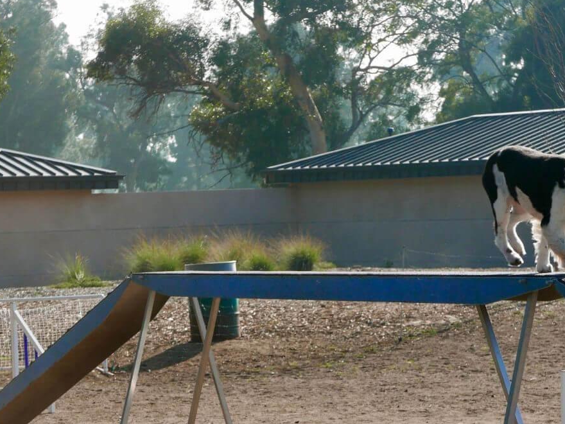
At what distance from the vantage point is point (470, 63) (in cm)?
4413

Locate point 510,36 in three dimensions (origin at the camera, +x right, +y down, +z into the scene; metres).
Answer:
(9.89, -7.61, 46.53)

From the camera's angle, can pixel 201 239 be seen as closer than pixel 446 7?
Yes

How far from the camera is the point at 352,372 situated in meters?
13.7

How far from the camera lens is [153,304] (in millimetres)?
7861

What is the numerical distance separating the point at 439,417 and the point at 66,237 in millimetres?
16552

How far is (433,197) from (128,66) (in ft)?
59.7

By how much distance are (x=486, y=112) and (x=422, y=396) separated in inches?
1183

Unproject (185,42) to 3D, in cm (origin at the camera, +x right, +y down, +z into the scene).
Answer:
(-353, -618, 3978)

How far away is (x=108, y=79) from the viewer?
39.1m

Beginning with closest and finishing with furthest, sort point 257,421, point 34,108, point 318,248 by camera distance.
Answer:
point 257,421 < point 318,248 < point 34,108

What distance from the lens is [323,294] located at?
20.2ft

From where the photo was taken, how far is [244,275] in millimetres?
6679

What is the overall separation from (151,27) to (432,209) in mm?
17633

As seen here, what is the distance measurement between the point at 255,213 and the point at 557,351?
579 inches

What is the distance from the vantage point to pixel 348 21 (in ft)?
133

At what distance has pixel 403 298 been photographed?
227 inches

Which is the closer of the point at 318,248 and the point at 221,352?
the point at 221,352

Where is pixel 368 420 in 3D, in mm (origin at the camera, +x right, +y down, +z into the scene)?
(882, 2148, 10988)

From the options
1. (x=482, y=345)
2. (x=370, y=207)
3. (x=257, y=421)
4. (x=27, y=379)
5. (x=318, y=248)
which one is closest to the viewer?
(x=27, y=379)

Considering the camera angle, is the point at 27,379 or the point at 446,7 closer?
the point at 27,379

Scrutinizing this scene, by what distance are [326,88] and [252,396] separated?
29196 mm

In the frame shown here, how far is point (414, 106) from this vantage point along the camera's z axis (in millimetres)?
44278
